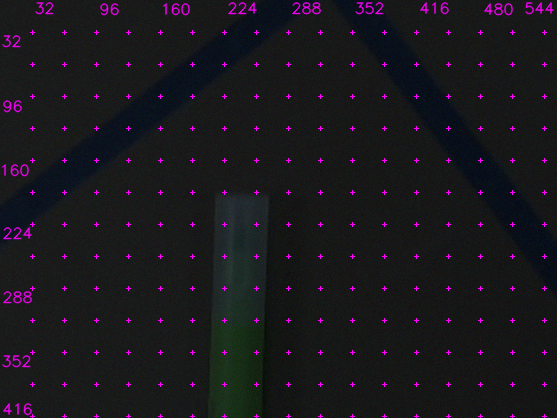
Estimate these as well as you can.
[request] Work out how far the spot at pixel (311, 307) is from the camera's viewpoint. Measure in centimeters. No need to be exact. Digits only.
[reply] 24
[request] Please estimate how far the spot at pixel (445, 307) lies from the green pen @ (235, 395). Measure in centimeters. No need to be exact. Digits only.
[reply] 6
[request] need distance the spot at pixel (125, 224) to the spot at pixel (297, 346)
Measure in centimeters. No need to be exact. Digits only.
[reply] 6
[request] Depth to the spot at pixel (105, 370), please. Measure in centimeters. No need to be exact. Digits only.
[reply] 24
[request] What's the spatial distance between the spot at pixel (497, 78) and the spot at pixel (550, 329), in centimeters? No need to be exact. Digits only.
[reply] 7
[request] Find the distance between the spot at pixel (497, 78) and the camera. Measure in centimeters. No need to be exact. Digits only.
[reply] 23
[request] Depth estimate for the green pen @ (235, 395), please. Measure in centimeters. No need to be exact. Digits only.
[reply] 23
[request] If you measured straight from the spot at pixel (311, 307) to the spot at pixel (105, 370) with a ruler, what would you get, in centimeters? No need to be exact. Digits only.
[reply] 6
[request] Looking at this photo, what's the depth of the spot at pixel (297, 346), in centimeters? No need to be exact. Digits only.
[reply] 24
